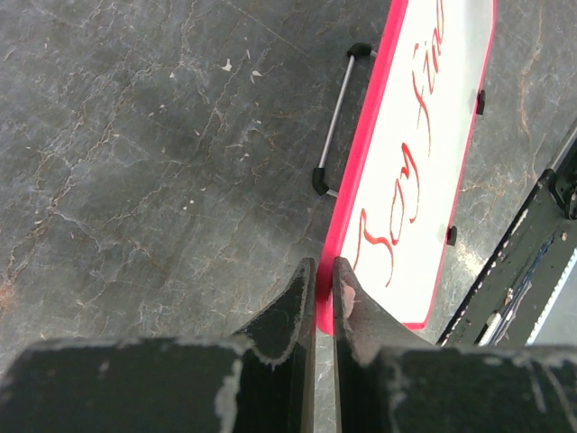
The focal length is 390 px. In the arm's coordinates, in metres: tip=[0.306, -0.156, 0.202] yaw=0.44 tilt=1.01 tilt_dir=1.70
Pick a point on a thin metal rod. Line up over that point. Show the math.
Thin metal rod: pixel (351, 62)
Going straight down, the gripper lands at: (224, 251)
Gap right in the picture: about 0.120 m
Gap up in the picture: about 0.182 m
Picture right, in the arm's axes = (cos(yaw), sin(yaw)) = (cos(0.44), sin(0.44)) = (0.905, 0.426)
Picture up, in the arm's axes = (-sin(yaw), cos(yaw)) = (-0.426, 0.905)
Move = gap right * picture right + gap up * picture up = 0.120 * (0.905, 0.426) + 0.182 * (-0.426, 0.905) = (0.031, 0.216) m
Goal = tip + move = (0.306, -0.156) + (0.031, 0.216) = (0.337, 0.060) m
Length of the move = sqrt(0.031^2 + 0.216^2) = 0.218 m
Lined up before the move (within 0.02 m)? 0.218 >= 0.02, so no
